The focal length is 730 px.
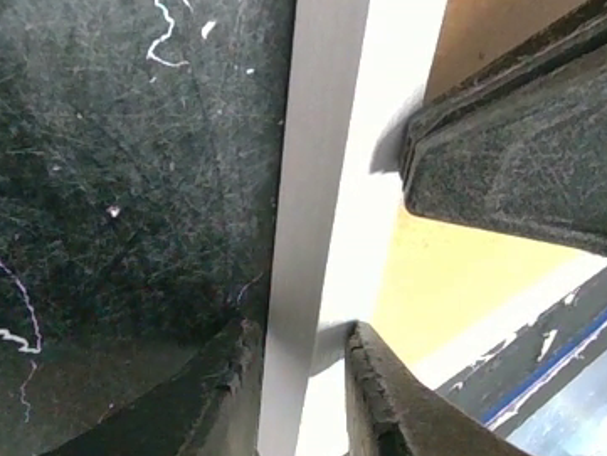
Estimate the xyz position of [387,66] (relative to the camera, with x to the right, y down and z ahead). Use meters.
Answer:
(0.012, -0.023, 0.103)

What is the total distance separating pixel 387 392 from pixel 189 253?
0.143 feet

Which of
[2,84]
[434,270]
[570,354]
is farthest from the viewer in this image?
[570,354]

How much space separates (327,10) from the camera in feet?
0.327

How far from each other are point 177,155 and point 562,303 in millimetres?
243

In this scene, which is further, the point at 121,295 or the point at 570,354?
the point at 570,354

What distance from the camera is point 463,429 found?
87 millimetres

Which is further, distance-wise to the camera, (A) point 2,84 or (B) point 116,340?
(B) point 116,340

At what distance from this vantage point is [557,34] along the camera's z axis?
0.346 ft

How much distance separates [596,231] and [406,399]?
0.038 meters

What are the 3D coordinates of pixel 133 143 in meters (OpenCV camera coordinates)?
(-0.023, -0.012, 0.101)

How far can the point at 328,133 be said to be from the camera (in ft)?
0.364

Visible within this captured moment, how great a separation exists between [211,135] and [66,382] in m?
0.050

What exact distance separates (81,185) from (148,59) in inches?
0.78

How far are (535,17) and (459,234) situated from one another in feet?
0.178

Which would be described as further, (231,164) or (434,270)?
(434,270)

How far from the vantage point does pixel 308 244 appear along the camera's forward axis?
0.129m

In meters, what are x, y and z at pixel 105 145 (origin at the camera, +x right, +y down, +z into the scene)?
(-0.027, -0.011, 0.098)

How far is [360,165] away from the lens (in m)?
0.114

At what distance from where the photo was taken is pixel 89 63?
8.9cm

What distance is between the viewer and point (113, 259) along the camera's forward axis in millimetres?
112

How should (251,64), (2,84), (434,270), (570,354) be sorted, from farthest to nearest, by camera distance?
1. (570,354)
2. (434,270)
3. (251,64)
4. (2,84)

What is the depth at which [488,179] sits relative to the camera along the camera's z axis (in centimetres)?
10.0
